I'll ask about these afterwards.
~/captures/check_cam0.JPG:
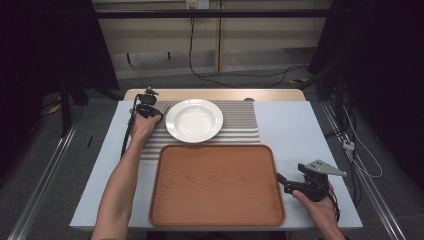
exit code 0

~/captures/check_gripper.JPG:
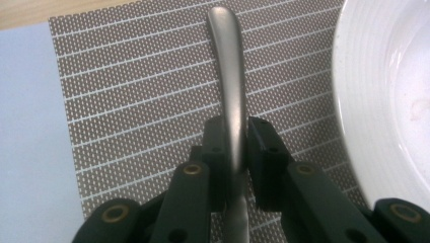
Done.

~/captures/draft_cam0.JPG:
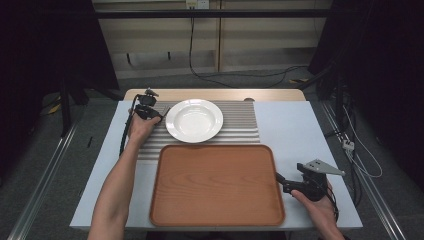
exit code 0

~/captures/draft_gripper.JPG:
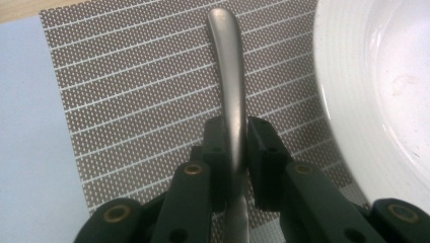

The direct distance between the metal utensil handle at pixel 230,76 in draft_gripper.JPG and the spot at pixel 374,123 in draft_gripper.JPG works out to 2.6 inches.
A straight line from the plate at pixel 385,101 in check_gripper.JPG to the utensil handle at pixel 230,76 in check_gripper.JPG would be 2.7 inches long.
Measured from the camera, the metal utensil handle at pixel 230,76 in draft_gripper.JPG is 4.2 inches away.
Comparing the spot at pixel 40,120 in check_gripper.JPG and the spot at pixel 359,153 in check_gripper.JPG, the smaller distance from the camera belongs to the spot at pixel 359,153 in check_gripper.JPG.
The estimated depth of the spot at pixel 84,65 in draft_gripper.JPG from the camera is 4.6 inches.
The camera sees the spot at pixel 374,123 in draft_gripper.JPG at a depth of 3.6 inches.
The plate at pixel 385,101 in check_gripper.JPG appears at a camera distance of 3.6 inches.
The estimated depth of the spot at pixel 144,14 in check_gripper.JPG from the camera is 4.9 inches.
